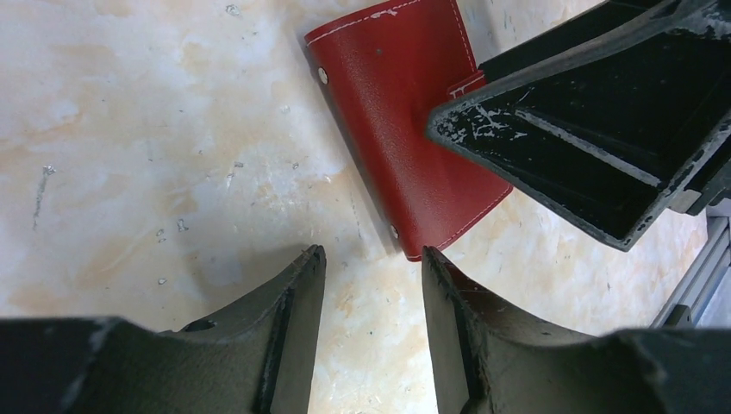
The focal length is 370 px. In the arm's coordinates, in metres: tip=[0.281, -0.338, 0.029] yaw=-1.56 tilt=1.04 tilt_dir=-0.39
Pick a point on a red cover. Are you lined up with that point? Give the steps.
Red cover: at (391, 52)
Where the gripper would land if lowered vertically: (349, 252)
Gap right in the image ~ 0.003 m
Gap up in the image ~ 0.081 m
Image right, in the arm's axes = (cos(yaw), sin(yaw)) = (cos(-1.56), sin(-1.56)) = (0.011, -1.000)
Image up, in the arm's axes = (-sin(yaw), cos(yaw)) = (1.000, 0.011)
Move = gap right * image right + gap up * image up = 0.003 * (0.011, -1.000) + 0.081 * (1.000, 0.011) = (0.081, -0.002) m
Target = tip + move = (0.281, -0.338) + (0.081, -0.002) = (0.362, -0.340) m
Length of the move = sqrt(0.081**2 + (-0.002)**2) = 0.081 m
Lined up (within 0.02 m)? 0.081 >= 0.02, so no
